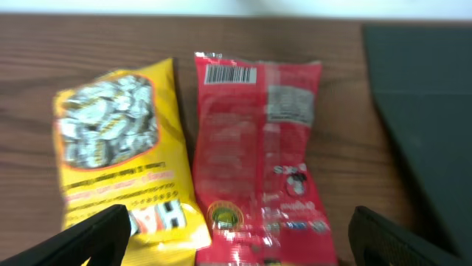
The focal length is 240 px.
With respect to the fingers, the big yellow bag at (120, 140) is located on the left.
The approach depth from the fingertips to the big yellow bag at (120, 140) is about 4 in.
